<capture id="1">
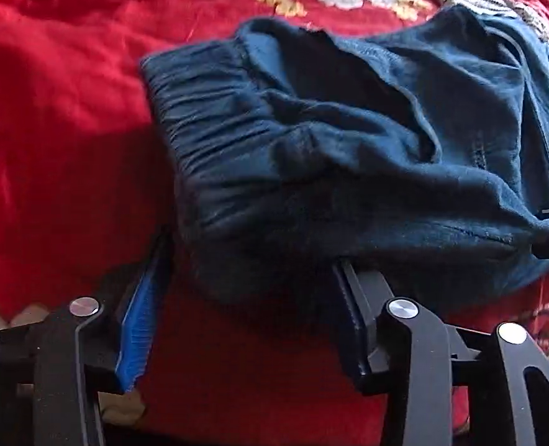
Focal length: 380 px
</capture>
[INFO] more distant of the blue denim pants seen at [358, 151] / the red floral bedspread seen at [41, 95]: The red floral bedspread
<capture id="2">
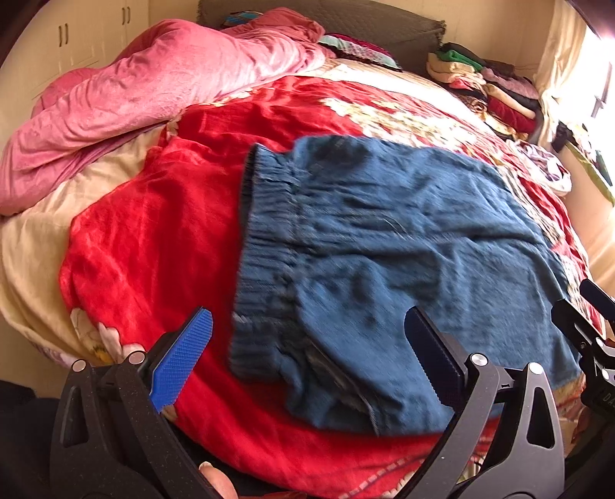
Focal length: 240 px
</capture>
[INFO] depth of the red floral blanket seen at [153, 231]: 18.5 cm
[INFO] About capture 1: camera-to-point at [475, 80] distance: 20.0 cm
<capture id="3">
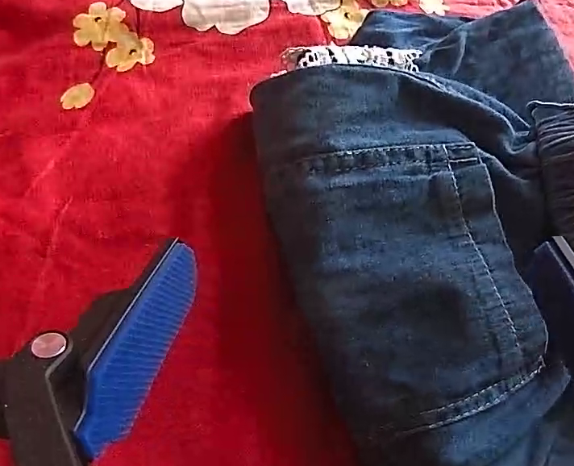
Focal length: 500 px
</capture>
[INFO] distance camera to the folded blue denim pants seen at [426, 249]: 16.8 cm
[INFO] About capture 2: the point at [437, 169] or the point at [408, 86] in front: The point at [437, 169]
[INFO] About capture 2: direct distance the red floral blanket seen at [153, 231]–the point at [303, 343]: 16.5 cm
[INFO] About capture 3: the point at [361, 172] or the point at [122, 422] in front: The point at [122, 422]
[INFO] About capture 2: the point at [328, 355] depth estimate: 12.1 cm
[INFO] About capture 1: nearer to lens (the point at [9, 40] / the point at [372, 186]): The point at [372, 186]
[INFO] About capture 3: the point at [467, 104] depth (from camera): 19.0 cm
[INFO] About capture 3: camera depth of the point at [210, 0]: 24.1 cm
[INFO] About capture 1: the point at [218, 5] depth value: 24.4 cm
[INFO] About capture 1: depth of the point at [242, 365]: 14.0 cm
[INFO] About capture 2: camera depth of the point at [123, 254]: 16.7 cm
